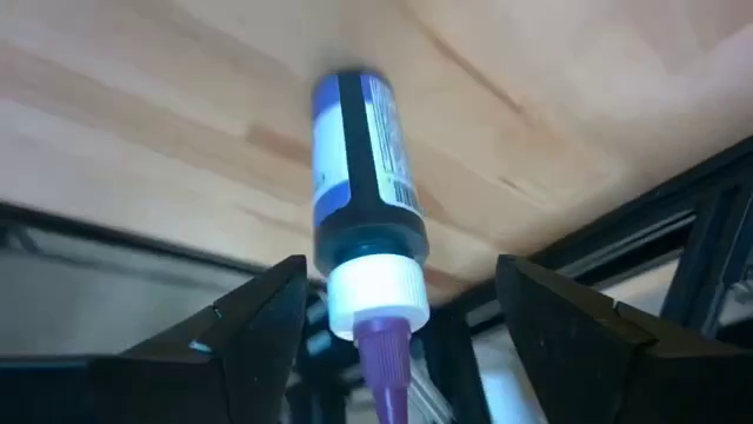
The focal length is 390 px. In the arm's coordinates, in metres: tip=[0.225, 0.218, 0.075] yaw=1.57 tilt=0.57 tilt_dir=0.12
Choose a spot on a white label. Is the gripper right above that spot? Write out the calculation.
White label: at (385, 131)
Where the gripper would land: (412, 277)
Offset right in the image ≈ -0.004 m
Offset up in the image ≈ 0.011 m
Image right, in the arm's axes = (cos(yaw), sin(yaw)) = (cos(1.57), sin(1.57)) = (0.001, 1.000)
Image up, in the arm's axes = (-sin(yaw), cos(yaw)) = (-1.000, 0.001)
Move = offset right * image right + offset up * image up = -0.004 * (0.001, 1.000) + 0.011 * (-1.000, 0.001) = (-0.011, -0.004) m
New position = tip + move = (0.225, 0.218) + (-0.011, -0.004) = (0.214, 0.214) m
Distance to move = sqrt((-0.011)^2 + (-0.004)^2) = 0.012 m
Lined up (within 0.02 m)? 0.012 < 0.02, so yes
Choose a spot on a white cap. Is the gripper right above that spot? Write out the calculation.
White cap: at (374, 283)
Where the gripper would land: (412, 277)
Offset right in the image ≈ -0.011 m
Offset up in the image ≈ 0.009 m
Image right, in the arm's axes = (cos(yaw), sin(yaw)) = (cos(1.57), sin(1.57)) = (0.001, 1.000)
Image up, in the arm's axes = (-sin(yaw), cos(yaw)) = (-1.000, 0.001)
Move = offset right * image right + offset up * image up = -0.011 * (0.001, 1.000) + 0.009 * (-1.000, 0.001) = (-0.009, -0.011) m
New position = tip + move = (0.225, 0.218) + (-0.009, -0.011) = (0.216, 0.207) m
Distance to move = sqrt((-0.009)^2 + (-0.011)^2) = 0.014 m
Lined up (within 0.02 m)? 0.014 < 0.02, so yes
